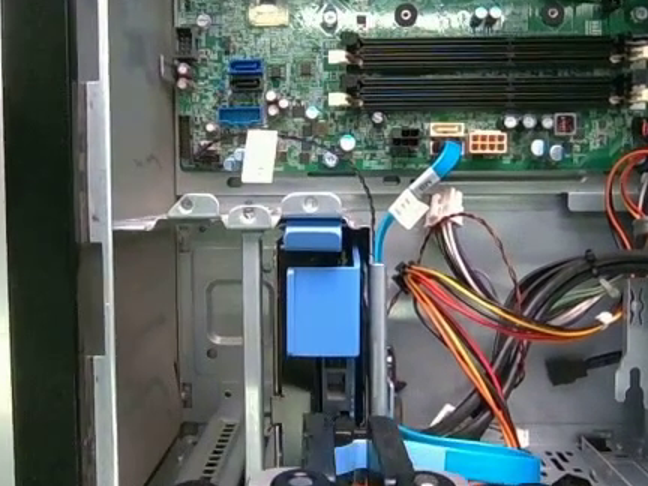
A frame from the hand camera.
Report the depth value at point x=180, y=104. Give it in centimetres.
Depth: 30.6 centimetres.

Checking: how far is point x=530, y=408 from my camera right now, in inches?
Its depth is about 13.1 inches.

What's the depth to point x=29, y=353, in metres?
Somewhere near 0.159 metres.

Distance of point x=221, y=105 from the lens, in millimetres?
It's roughly 306 millimetres from the lens.

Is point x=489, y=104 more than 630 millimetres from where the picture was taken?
Nope.

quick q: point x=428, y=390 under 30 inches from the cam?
Yep.

